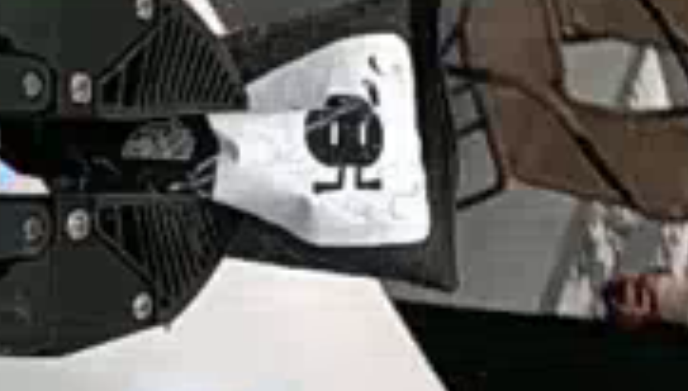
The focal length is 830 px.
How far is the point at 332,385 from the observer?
0.617m

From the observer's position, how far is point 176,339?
510 mm

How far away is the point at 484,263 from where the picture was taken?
2.375 metres

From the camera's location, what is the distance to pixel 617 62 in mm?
3373

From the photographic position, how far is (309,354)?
0.599 meters

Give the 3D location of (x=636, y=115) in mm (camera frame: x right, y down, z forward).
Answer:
(651, -178, 1753)

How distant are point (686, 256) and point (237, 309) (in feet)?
13.024

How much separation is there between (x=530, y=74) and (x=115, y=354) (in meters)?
1.330

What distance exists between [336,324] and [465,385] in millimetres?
704

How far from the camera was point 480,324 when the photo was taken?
1319mm

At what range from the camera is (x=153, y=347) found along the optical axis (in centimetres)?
49.8

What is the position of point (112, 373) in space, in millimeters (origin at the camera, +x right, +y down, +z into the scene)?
(-120, 95, 476)

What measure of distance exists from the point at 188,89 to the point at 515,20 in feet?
4.980

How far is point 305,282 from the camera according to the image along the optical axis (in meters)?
0.599

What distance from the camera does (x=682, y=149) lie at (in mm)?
1667

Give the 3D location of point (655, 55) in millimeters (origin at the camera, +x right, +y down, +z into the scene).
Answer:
(1498, -679, 3758)

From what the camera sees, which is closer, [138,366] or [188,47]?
[188,47]

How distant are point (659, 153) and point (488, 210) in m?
0.799

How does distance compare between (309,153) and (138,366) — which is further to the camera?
(138,366)
